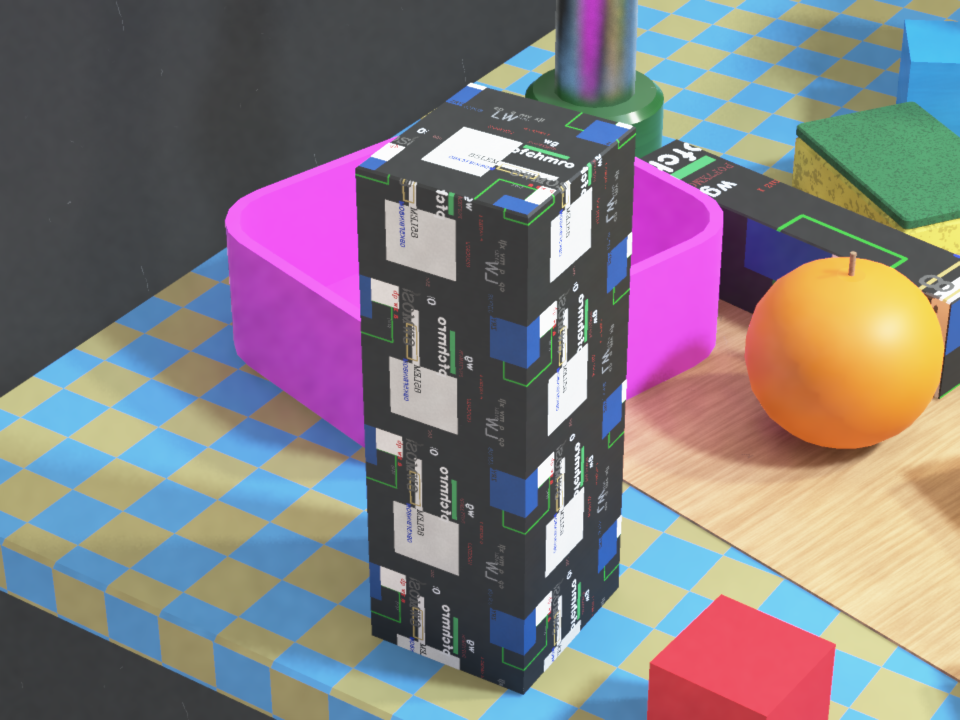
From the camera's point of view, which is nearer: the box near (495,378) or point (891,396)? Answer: the box near (495,378)
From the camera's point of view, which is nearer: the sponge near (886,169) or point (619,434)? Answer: point (619,434)
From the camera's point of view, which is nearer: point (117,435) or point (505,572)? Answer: point (505,572)
